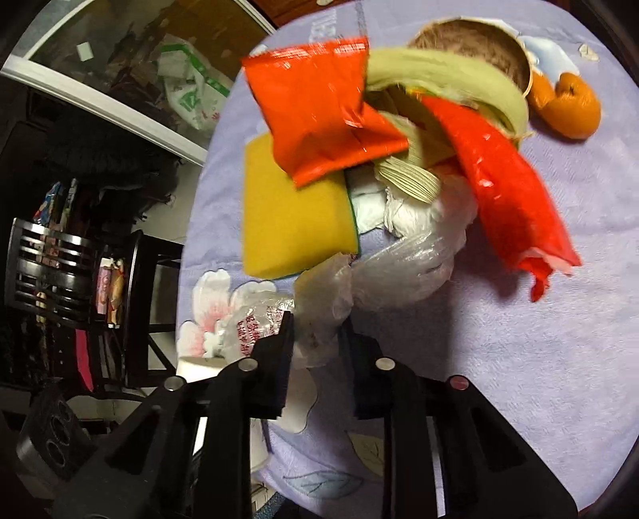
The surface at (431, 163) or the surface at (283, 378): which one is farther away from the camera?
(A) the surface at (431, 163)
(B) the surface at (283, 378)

A

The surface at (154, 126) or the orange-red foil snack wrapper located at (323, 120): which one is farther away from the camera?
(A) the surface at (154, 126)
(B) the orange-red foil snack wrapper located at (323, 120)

A

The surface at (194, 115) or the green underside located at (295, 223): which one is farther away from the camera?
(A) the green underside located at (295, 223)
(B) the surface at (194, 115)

B

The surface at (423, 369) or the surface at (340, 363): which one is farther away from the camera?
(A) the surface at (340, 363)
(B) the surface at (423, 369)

A

